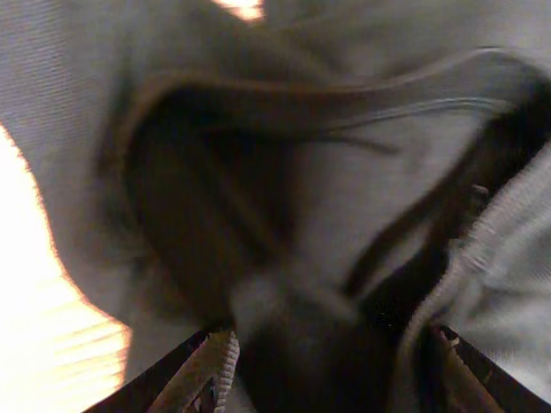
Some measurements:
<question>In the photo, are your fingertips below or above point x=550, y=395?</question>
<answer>The fingertips appear above point x=550, y=395 in the photo.</answer>
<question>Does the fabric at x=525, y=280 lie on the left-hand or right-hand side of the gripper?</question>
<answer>The answer is right.</answer>
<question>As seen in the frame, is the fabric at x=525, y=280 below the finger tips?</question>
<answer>No.</answer>
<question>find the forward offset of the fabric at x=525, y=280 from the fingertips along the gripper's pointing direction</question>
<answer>Around 3.6 cm to go.</answer>
